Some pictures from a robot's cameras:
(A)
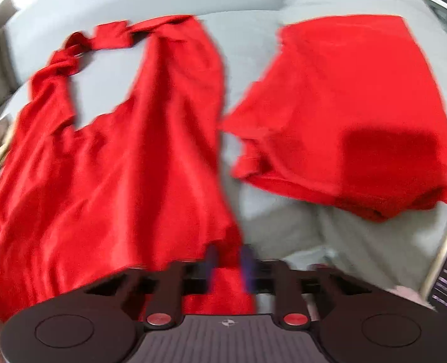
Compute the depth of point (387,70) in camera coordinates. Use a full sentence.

The distance from the camera to point (387,70) comes out to 15.8 cm.

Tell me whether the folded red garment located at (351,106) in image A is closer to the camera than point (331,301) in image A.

No

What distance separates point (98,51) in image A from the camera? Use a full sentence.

Relative to the camera, point (98,51) in image A sits at a depth of 41.4 cm.

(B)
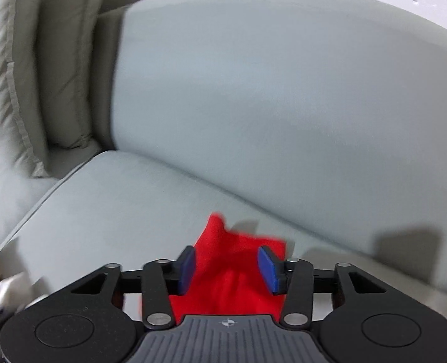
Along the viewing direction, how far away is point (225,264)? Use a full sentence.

The range from the camera to point (225,264) is 19.1 cm.

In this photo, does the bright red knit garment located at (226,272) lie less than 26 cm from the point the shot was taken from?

Yes

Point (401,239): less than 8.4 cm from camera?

No

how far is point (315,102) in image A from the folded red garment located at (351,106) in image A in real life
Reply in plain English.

Straight-line distance, the folded red garment located at (351,106) in image A to point (315,102) in image A: 3.3 cm.

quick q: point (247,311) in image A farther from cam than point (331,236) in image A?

No

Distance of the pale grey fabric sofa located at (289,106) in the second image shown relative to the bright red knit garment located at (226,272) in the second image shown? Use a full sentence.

distance from the bright red knit garment located at (226,272) in the second image shown to the pale grey fabric sofa located at (289,106) in the second image shown is roughly 17.2 cm

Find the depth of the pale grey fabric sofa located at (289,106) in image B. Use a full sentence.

The pale grey fabric sofa located at (289,106) in image B appears at a camera distance of 22.6 cm.

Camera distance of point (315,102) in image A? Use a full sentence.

Point (315,102) in image A sits 18.4 cm from the camera.

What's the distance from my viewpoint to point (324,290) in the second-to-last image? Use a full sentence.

The distance from the camera to point (324,290) in the second-to-last image comes out to 6.6 cm.

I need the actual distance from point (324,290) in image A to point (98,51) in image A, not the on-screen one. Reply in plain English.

Straight-line distance, point (324,290) in image A to point (98,51) in image A: 57.6 cm.

